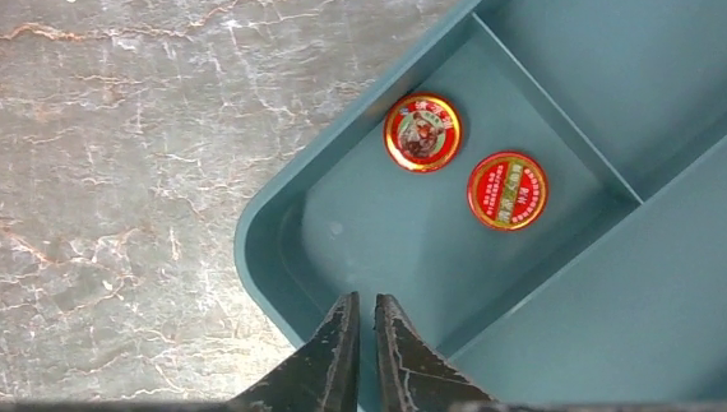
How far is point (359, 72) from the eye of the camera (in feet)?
0.639

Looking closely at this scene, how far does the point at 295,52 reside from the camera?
0.199 m

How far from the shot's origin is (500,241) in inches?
7.38

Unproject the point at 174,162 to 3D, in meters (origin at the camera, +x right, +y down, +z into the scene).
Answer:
(-0.071, -0.016, 0.209)

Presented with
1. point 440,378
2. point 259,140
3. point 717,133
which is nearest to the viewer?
point 440,378

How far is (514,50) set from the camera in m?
0.183

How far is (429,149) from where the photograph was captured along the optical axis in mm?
183

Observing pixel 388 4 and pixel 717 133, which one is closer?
pixel 717 133

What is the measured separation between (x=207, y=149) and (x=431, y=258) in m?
0.091

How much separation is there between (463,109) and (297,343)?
0.095 metres

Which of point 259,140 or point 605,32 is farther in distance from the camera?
point 259,140

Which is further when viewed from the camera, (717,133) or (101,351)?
(101,351)

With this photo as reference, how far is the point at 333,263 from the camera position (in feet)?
0.652

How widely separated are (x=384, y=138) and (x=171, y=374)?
12.4cm

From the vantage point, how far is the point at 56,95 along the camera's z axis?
0.711ft

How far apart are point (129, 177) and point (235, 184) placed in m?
0.043

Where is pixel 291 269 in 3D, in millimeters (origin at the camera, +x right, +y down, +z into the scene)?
(-26, 24, 202)

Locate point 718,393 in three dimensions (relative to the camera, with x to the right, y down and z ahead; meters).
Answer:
(0.118, 0.062, 0.176)

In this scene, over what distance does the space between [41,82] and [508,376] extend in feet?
0.682

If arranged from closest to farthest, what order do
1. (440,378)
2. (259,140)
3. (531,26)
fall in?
(440,378), (531,26), (259,140)

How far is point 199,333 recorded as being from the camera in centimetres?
21.0

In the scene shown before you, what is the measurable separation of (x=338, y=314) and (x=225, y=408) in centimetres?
9.1

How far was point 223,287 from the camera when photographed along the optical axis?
20.7 cm
